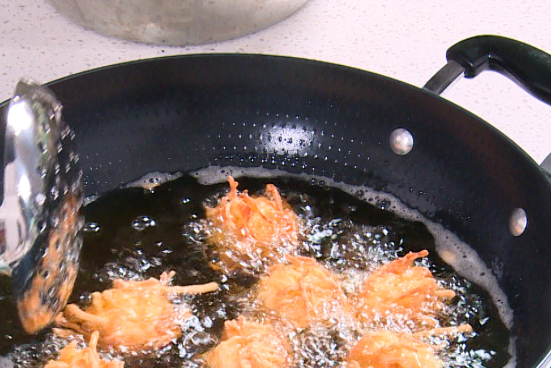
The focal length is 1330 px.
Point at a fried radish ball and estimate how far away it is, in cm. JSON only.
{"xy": [134, 313], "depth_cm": 71.4}
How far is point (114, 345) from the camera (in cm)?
71.2
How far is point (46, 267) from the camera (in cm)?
66.9
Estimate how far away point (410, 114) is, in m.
0.787
